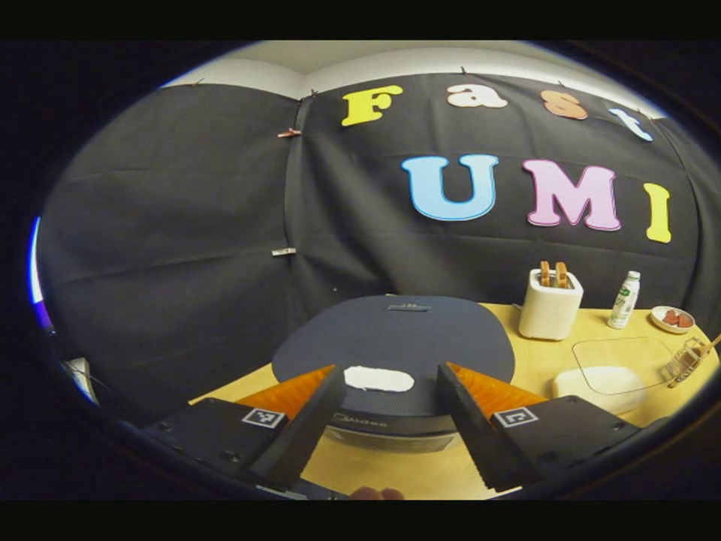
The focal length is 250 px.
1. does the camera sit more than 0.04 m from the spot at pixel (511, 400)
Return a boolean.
true
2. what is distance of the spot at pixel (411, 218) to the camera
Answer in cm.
88.9 cm
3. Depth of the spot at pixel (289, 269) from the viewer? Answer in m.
1.197 m
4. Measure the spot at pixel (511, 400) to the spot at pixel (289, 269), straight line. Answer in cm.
119.8 cm
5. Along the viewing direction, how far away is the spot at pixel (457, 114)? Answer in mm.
667 mm
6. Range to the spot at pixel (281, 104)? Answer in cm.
95.7 cm
